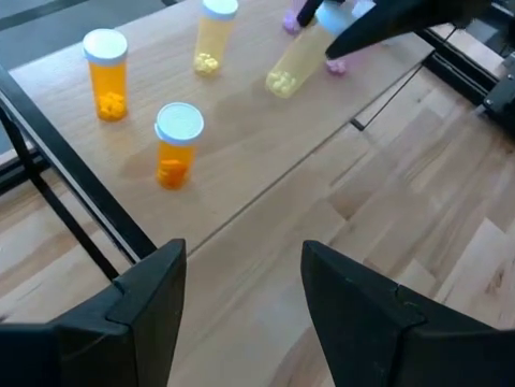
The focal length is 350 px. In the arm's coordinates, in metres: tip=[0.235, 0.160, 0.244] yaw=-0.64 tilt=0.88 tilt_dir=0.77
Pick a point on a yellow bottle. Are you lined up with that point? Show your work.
Yellow bottle: pixel (295, 62)
Where the gripper would land if it went straight down: (179, 347)
Gap right in the image: about 0.066 m
Gap up in the image: about 0.193 m
Image right, in the arm's axes = (cos(yaw), sin(yaw)) = (cos(-0.64), sin(-0.64)) = (0.802, -0.597)
Image up, in the arm's axes = (-sin(yaw), cos(yaw)) = (0.597, 0.802)
Move = gap right * image right + gap up * image up = 0.066 * (0.802, -0.597) + 0.193 * (0.597, 0.802) = (0.168, 0.115) m
Target = tip + move = (0.235, 0.160) + (0.168, 0.115) = (0.403, 0.275) m
Length of the move = sqrt(0.168^2 + 0.115^2) = 0.204 m
Lined up (within 0.02 m)? 0.204 >= 0.02, so no
